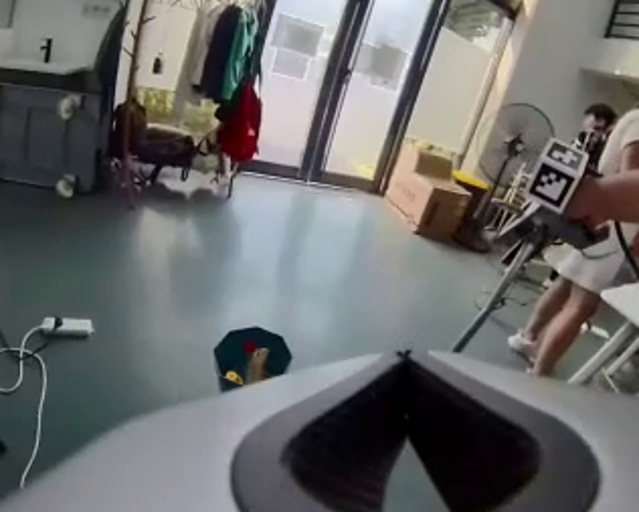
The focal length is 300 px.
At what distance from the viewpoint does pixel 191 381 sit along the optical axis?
110.3 cm

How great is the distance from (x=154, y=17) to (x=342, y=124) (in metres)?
1.862

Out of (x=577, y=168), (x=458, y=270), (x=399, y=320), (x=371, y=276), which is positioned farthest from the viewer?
(x=458, y=270)

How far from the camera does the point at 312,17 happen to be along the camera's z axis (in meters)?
2.223

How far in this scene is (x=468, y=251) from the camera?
2.550m

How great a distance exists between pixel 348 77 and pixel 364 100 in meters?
0.275

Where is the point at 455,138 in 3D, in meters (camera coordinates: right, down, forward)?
(1.526, -1.334, 3.061)

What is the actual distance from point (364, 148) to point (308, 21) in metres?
1.346

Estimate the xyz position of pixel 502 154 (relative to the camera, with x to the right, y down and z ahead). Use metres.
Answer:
(1.884, -1.038, 2.677)

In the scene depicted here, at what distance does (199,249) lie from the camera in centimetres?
178.0

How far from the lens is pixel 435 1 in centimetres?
218.8

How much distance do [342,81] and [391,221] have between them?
1.404 metres

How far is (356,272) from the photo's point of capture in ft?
6.340

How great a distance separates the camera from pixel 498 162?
2.784 m

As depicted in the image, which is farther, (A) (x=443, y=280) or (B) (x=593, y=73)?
(B) (x=593, y=73)

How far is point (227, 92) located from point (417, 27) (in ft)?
6.356

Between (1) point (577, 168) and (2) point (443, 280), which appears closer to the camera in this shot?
(1) point (577, 168)

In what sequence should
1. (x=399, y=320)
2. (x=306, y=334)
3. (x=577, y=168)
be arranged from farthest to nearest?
(x=399, y=320)
(x=306, y=334)
(x=577, y=168)

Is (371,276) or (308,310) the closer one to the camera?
(308,310)

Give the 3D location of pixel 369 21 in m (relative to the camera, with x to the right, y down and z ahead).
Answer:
(0.358, -2.139, 2.285)

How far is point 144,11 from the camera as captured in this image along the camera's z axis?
5.077 feet

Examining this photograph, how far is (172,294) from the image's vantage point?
144.4 centimetres

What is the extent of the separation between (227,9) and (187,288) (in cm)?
183.5
